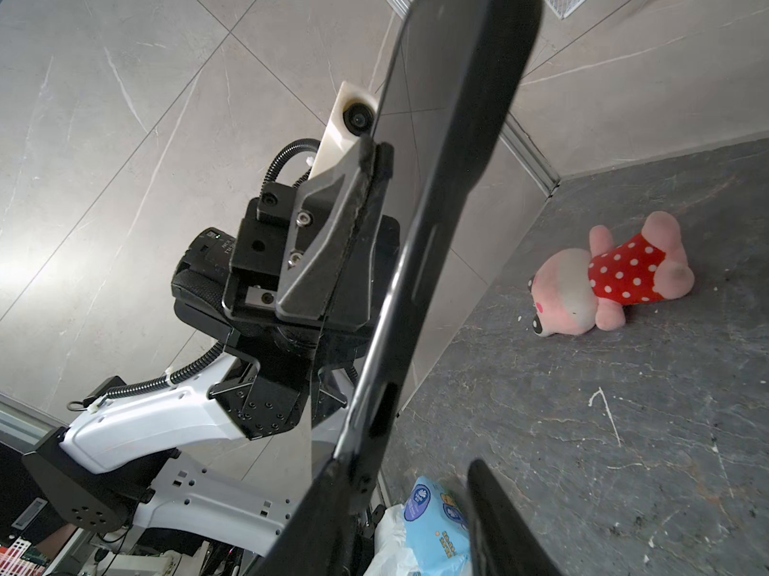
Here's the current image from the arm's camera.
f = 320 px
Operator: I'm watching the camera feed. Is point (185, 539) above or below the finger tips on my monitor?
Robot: below
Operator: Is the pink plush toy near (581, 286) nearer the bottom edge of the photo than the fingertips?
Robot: no
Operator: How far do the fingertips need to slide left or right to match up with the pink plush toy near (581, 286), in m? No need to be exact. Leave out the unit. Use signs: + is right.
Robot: 0.22
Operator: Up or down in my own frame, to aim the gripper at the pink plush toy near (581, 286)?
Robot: down
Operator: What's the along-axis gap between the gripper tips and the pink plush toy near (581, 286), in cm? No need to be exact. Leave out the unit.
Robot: 31
